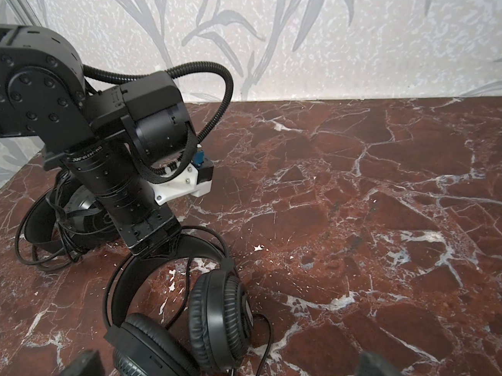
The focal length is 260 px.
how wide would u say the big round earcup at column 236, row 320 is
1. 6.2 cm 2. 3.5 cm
1. 6.2 cm
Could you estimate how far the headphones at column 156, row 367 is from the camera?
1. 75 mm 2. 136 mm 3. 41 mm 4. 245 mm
4. 245 mm
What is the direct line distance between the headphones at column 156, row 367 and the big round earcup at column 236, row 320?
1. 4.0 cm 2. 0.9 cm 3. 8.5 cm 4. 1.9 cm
3. 8.5 cm
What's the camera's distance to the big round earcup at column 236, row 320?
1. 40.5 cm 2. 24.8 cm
2. 24.8 cm
